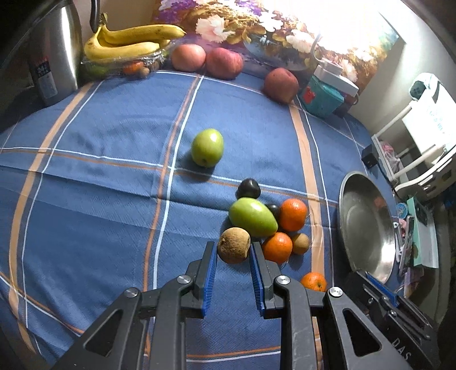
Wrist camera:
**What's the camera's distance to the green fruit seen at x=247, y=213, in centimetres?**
17.2 cm.

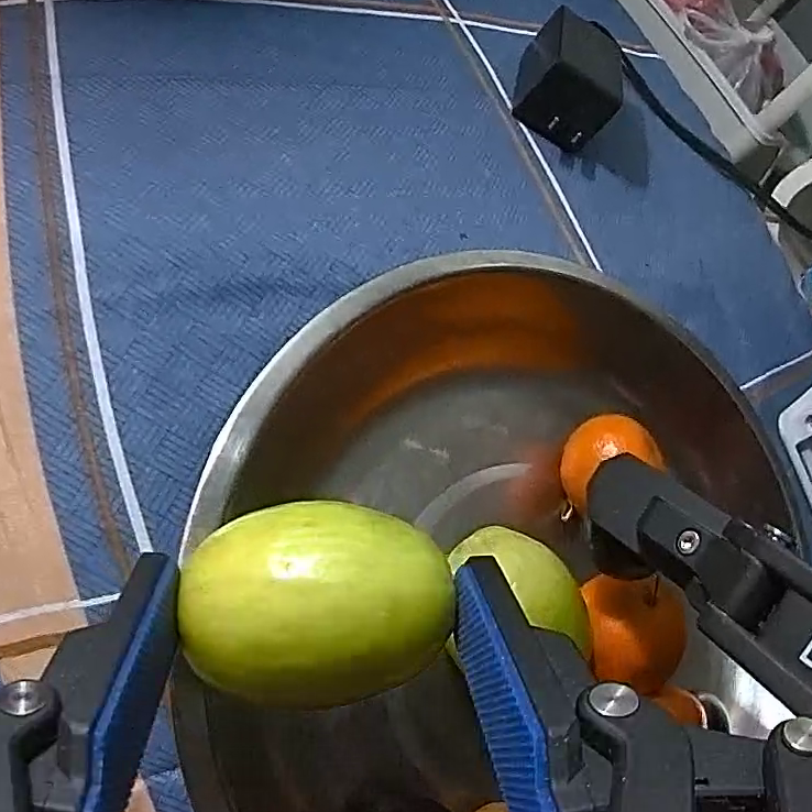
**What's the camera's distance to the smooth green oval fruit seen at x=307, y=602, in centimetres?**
10.5 cm.

